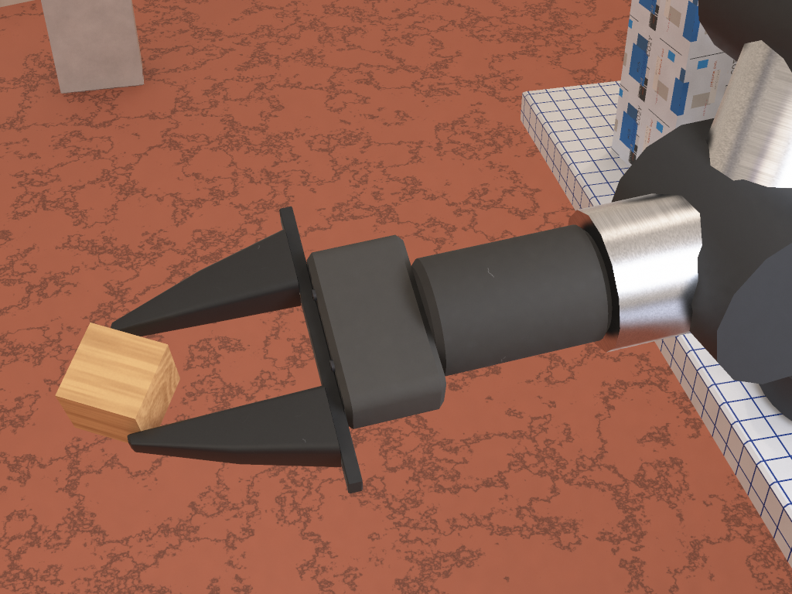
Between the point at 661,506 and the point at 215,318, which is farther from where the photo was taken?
the point at 661,506

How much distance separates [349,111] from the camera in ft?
8.604

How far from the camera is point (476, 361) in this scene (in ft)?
1.549

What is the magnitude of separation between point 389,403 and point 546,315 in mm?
75

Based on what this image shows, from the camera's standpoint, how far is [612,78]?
2.743 meters

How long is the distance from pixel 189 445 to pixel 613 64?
2515 mm

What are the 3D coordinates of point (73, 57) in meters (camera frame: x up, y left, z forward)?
(0.563, 0.757, 2.640)

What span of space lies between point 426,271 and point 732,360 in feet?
0.444

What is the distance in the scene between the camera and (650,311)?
0.470 metres

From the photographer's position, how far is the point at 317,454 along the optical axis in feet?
1.465

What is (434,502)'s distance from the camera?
5.601ft

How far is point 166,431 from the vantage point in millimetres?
451

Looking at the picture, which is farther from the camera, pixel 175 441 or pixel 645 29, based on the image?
pixel 645 29

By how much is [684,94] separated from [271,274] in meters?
0.405

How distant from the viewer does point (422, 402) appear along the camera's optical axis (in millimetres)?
463

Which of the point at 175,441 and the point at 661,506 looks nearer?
the point at 175,441

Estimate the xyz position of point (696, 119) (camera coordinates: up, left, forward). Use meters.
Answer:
(0.125, -0.211, 0.790)
